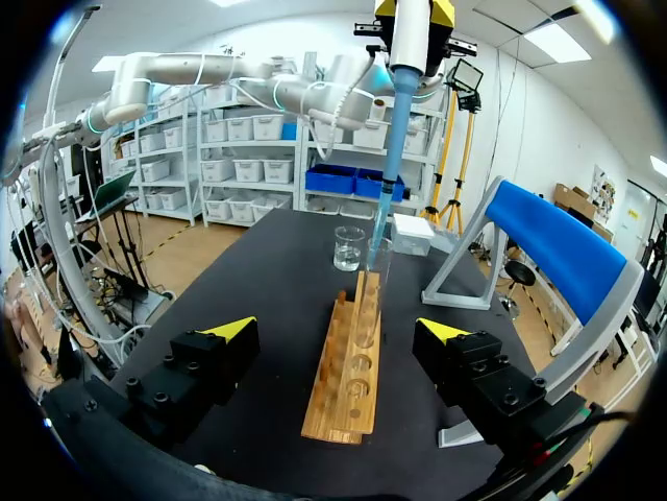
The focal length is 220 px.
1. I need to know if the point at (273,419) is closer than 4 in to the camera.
Nope.
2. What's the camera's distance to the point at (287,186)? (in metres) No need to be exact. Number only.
1.96
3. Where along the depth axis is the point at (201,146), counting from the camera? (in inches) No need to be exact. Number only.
71
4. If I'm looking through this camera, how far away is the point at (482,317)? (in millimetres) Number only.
367
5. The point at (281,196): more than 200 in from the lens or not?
Nope.
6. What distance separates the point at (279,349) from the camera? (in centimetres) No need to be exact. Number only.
29
